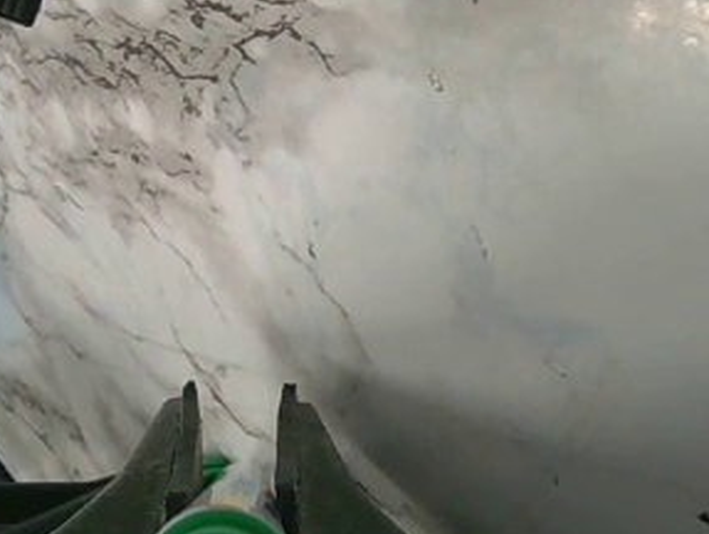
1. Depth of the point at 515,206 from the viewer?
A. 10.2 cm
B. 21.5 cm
A
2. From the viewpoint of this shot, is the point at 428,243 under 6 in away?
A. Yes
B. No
A
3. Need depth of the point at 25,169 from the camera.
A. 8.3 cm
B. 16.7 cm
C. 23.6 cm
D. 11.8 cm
C
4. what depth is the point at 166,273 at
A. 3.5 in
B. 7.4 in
B
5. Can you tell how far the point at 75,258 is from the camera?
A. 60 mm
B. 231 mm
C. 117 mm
B
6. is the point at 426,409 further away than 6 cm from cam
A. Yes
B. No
A
